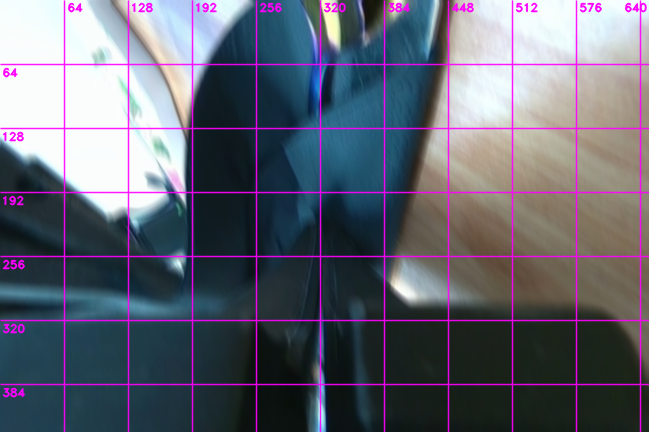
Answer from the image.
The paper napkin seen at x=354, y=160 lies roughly 4.8cm from the fingertips.
